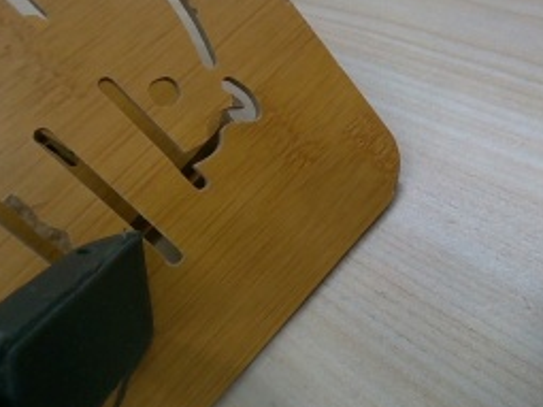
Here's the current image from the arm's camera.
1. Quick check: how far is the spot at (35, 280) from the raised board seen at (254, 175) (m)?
Roughly 0.043 metres.
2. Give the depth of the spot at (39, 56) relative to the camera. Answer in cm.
Roughly 8.5 centimetres.
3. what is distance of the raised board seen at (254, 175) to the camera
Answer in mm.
Roughly 96 millimetres.
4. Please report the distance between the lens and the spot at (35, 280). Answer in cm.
Roughly 6.9 centimetres.
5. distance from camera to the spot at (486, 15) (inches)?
Roughly 5.7 inches.
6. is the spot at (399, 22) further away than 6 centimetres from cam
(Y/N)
Y.
